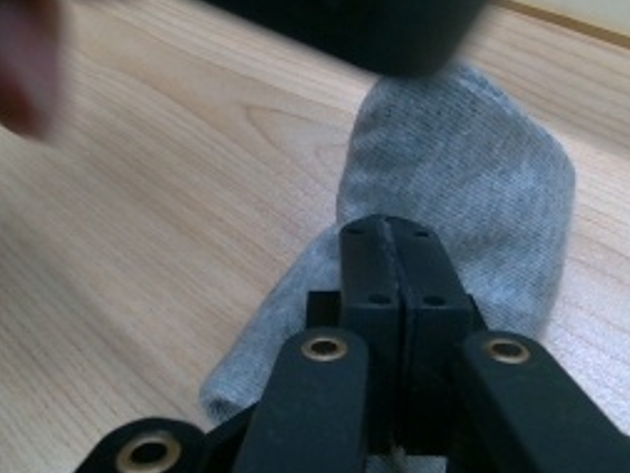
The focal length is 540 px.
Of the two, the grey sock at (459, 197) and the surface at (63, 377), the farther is the surface at (63, 377).
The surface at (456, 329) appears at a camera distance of 75 millimeters.
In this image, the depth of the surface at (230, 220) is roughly 150 millimeters.
